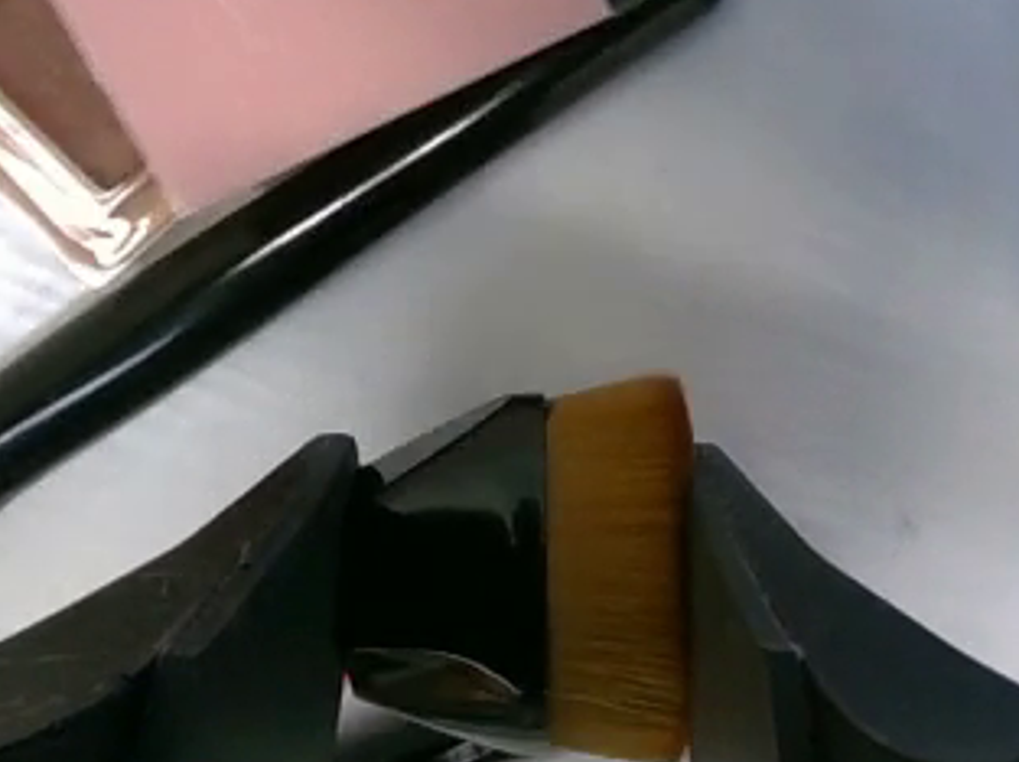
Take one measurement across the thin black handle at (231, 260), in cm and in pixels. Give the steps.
Physical size ≈ 1.3 cm
Edges: (209, 229), (269, 315)
Apparent size = √((269 − 209)² + (315 − 229)²) = 105 px
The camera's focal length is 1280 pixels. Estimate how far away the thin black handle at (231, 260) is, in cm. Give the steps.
Depth = focal length × physical size / apparent size = 1280 × 1.3 / 105 = 15.8 cm
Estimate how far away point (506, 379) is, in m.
0.17
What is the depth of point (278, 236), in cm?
15.3
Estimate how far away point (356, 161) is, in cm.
15.0
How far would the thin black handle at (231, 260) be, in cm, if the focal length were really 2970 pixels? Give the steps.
Depth = focal length × physical size / apparent size = 2970 × 1.3 / 105 = 36.8 cm
